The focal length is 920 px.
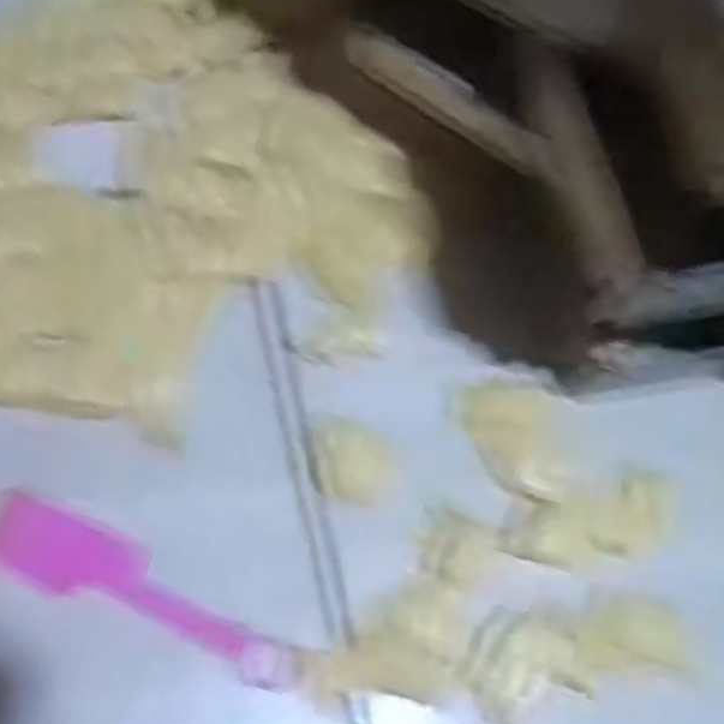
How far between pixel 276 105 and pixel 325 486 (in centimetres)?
25.7

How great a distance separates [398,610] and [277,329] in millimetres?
182

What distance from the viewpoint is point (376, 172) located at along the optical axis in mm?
614

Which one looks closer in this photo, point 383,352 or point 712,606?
point 383,352

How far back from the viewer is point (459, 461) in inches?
22.00

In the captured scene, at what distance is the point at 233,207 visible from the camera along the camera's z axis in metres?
0.585

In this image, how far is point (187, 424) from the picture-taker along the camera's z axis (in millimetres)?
545

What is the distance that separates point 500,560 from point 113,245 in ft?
0.969

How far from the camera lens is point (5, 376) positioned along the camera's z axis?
52.1 cm

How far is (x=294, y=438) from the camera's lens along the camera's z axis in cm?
55.1

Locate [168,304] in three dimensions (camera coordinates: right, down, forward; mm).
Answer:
(-119, -35, 556)

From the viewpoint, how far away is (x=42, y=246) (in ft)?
1.794

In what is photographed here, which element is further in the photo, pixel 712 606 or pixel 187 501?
pixel 712 606

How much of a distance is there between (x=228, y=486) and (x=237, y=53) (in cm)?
29.7

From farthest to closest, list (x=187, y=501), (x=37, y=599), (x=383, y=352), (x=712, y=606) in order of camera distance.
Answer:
(x=712, y=606), (x=383, y=352), (x=187, y=501), (x=37, y=599)

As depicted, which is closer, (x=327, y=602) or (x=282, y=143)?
(x=327, y=602)

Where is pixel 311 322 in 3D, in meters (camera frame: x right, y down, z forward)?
(-0.033, -0.024, 0.579)

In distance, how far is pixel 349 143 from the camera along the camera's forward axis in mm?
618

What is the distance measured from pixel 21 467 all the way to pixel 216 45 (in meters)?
0.316

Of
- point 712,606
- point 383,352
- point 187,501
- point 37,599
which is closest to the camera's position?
point 37,599

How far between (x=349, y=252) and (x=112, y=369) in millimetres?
168

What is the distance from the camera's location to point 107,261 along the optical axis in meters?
0.554

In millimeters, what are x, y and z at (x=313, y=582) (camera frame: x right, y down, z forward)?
(-28, 125, 521)
